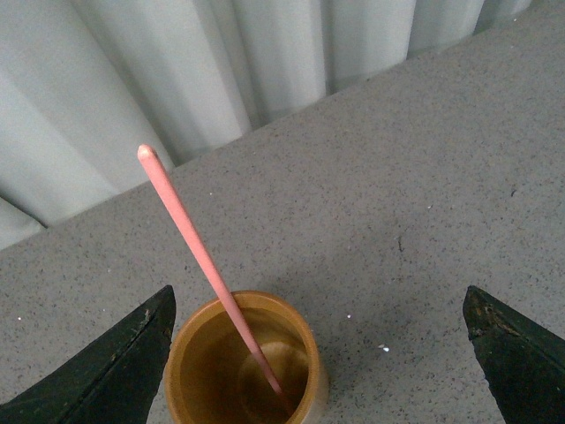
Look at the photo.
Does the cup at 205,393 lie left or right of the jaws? left
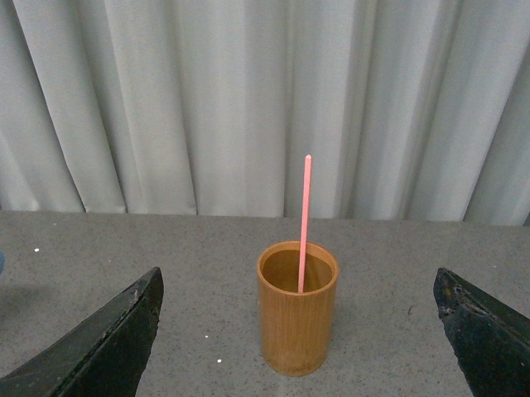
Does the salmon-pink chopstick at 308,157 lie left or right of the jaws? right
